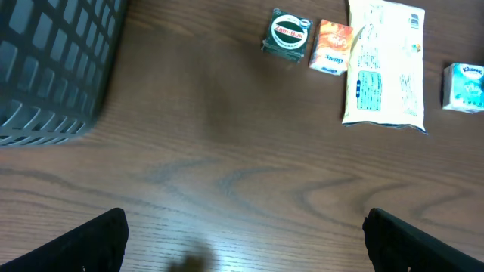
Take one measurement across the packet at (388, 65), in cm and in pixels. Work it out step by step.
Real span ≈ 11.6 cm
Edges: (349, 63), (423, 67)
Apparent span = √((423 − 349)² + (67 − 63)²) = 74 px
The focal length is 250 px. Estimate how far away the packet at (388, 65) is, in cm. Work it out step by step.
Depth = focal length × real span / apparent span = 250 × 11.6 / 74 = 39.2 cm
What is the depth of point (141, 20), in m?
0.36
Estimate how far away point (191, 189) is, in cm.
34.1
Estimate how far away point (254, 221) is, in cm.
34.6
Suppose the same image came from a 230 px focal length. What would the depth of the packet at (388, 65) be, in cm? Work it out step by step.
Depth = focal length × real span / apparent span = 230 × 11.6 / 74 = 36.1 cm
